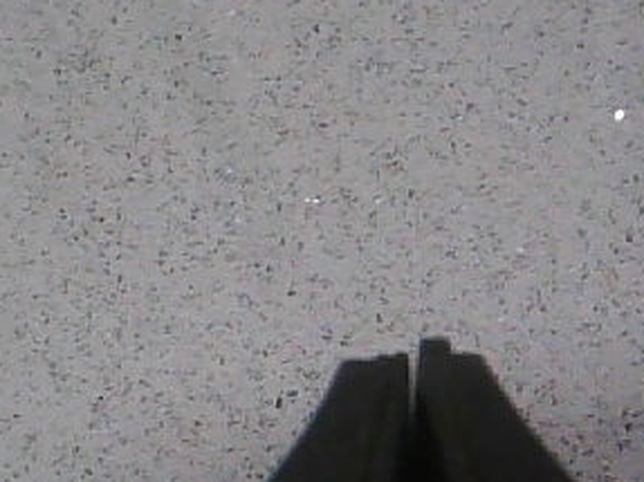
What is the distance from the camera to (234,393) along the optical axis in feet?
1.23

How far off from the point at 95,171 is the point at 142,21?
0.227 feet

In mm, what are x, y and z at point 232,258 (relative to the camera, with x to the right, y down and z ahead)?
(-32, 6, 395)

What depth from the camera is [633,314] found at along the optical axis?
0.35 metres

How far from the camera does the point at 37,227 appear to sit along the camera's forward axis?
41.9 cm

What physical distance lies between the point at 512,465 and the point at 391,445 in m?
0.01

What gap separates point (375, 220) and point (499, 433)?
28.8 cm

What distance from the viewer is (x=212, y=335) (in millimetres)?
384

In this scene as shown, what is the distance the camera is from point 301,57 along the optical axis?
425mm

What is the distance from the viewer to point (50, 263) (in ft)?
1.35

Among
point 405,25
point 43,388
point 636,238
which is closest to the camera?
point 636,238

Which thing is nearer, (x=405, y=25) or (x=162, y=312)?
(x=162, y=312)

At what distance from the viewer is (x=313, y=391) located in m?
0.37

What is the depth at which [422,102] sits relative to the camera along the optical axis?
0.40 meters

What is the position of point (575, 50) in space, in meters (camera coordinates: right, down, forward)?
(0.094, -0.070, 0.398)

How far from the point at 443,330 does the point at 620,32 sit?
13.1 cm

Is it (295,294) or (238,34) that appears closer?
(295,294)

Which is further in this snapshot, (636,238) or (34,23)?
(34,23)

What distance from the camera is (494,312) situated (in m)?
0.36

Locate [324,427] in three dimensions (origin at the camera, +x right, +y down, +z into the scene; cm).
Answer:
(0.0, 1.7, 10.5)

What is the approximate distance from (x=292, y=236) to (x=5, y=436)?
11.7 centimetres

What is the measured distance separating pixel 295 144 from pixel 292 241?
0.04m

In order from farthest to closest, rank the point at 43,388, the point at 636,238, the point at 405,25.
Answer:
the point at 405,25 > the point at 43,388 > the point at 636,238
